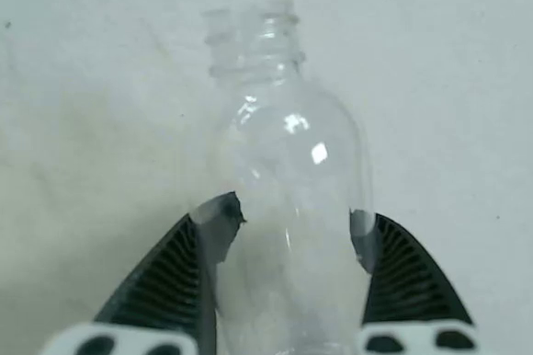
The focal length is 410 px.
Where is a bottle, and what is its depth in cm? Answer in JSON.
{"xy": [278, 158], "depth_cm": 14.4}
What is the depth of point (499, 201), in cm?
18.2
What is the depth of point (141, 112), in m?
0.14
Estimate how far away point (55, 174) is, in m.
0.12
